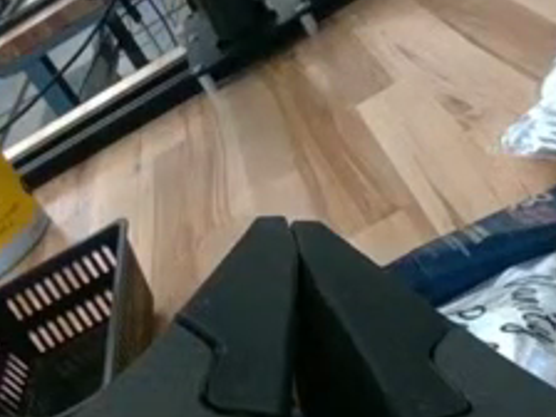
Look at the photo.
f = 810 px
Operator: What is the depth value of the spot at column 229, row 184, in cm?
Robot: 56.2 cm
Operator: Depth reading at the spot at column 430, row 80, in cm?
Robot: 53.0 cm
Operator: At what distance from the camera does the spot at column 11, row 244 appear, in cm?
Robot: 64.2 cm
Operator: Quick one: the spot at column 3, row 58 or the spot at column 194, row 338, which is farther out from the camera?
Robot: the spot at column 3, row 58
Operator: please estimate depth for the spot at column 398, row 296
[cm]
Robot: 8.2 cm
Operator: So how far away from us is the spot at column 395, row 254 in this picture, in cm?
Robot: 40.8 cm
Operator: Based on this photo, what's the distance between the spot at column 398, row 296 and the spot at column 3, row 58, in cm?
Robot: 173.5 cm
